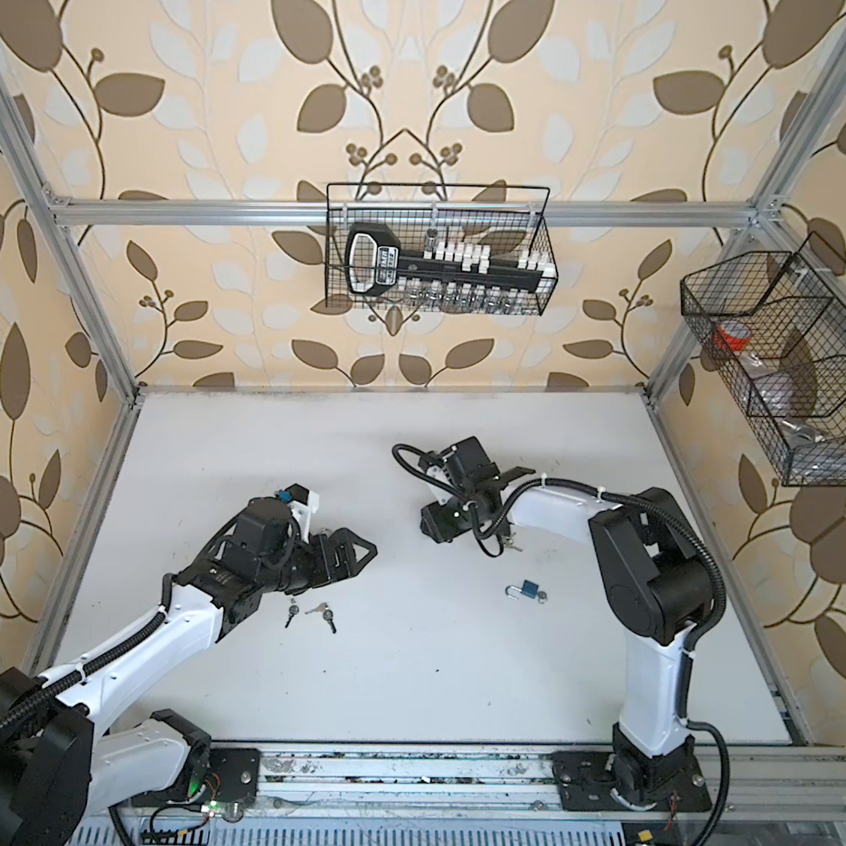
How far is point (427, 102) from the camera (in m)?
0.824
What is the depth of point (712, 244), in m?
0.997
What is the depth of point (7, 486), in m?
0.871
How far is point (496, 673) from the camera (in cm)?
84.8
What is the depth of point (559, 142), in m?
0.866
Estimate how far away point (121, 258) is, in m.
1.027
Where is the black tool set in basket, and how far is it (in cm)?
(376, 262), 86.0 cm
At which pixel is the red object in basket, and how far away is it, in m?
(733, 334), 0.900 m
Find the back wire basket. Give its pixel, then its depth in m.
(433, 249), 0.834 m
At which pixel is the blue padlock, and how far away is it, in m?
(526, 590), 0.927 m
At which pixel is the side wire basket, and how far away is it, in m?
(838, 392), 0.743 m
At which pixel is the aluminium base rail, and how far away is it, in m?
(316, 798), 0.743 m
